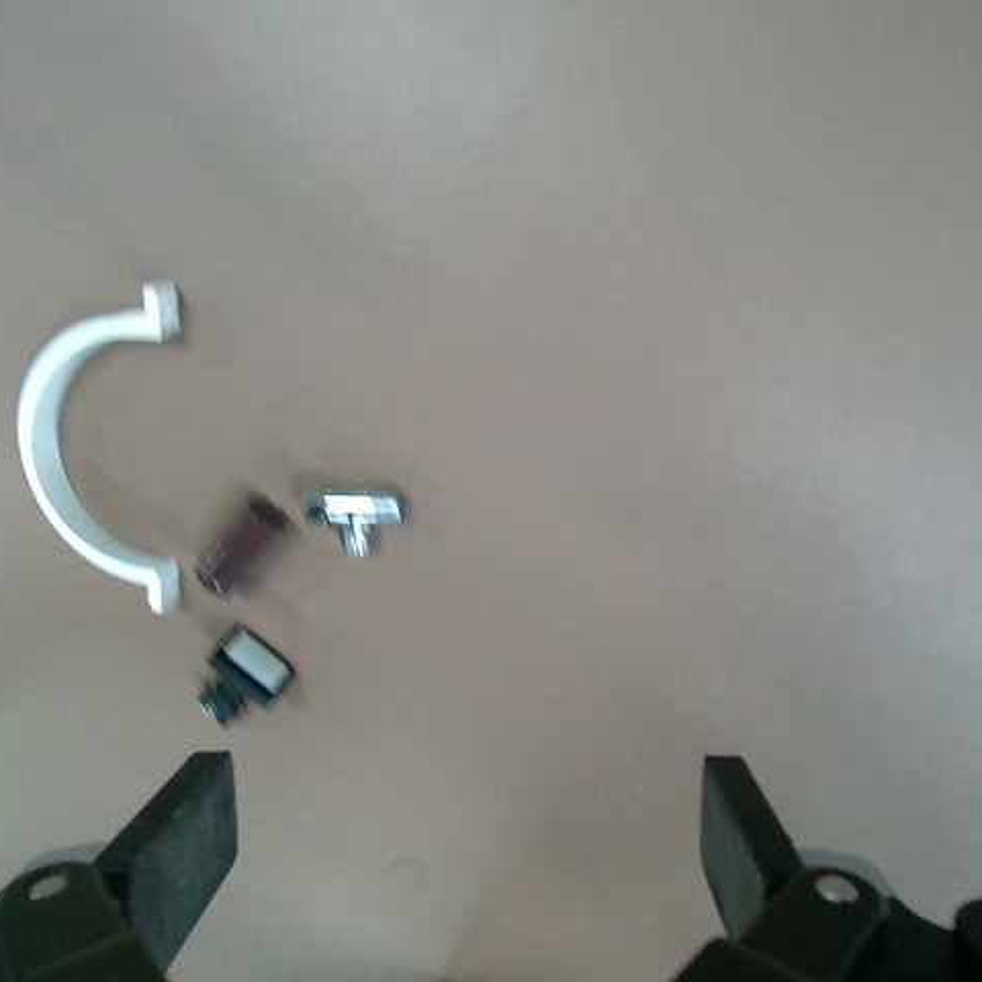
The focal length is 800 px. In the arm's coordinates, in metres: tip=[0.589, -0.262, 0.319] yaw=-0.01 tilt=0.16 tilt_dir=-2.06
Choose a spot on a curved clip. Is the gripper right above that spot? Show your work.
Curved clip: pixel (41, 438)
Going straight down, the gripper lands at: (541, 478)
Error right in the picture ≈ -0.309 m
Error up in the picture ≈ 0.029 m
Picture right, in the arm's axes = (cos(yaw), sin(yaw)) = (cos(-0.01), sin(-0.01)) = (1.000, -0.010)
Picture up, in the arm's axes = (-sin(yaw), cos(yaw)) = (0.010, 1.000)
Move = error right × picture right + error up × picture up = -0.309 × (1.000, -0.010) + 0.029 × (0.010, 1.000) = (-0.309, 0.032) m
Goal = tip + move = (0.589, -0.262) + (-0.309, 0.032) = (0.280, -0.230) m
Distance to move = √((-0.309)² + 0.032²) = 0.311 m
Lined up (within 0.02 m)? 0.311 ≥ 0.02, so no
